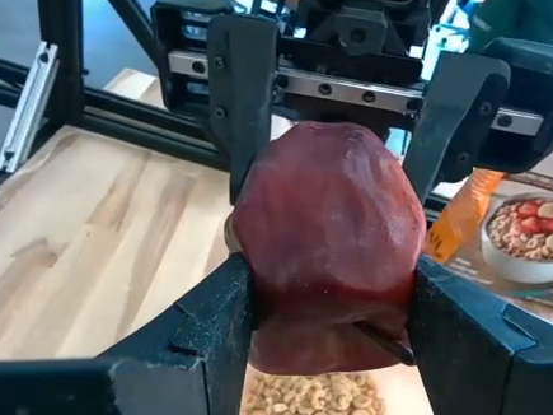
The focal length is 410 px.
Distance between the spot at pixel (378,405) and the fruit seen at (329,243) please 31.4 cm
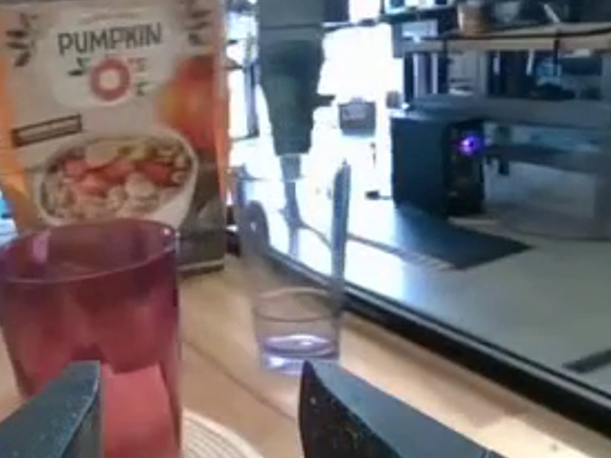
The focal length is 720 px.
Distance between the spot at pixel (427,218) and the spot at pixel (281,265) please 362.8 cm
